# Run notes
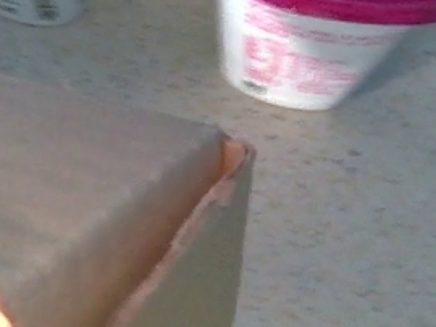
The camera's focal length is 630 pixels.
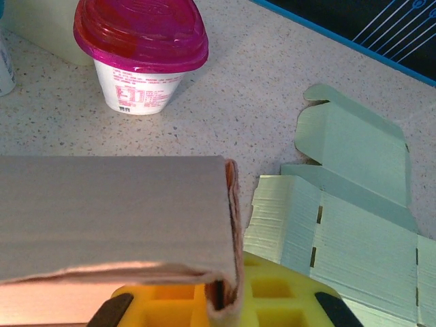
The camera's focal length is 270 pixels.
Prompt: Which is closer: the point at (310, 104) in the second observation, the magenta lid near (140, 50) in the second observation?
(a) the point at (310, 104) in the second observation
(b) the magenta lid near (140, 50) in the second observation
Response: (b)

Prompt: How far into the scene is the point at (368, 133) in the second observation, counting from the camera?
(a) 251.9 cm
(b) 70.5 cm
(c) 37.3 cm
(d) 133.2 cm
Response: (c)

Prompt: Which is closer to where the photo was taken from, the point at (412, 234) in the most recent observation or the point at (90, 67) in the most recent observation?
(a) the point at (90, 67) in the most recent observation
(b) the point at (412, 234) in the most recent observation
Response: (a)

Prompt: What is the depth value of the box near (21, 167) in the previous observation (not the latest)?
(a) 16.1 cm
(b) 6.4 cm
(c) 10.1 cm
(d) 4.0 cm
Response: (b)

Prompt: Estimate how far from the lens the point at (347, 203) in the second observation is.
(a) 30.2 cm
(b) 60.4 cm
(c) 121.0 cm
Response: (a)

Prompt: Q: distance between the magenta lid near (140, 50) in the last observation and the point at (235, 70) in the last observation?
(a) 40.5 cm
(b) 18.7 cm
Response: (b)

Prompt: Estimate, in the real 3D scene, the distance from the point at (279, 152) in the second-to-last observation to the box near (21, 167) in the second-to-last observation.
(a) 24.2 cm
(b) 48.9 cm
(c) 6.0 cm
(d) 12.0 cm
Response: (a)

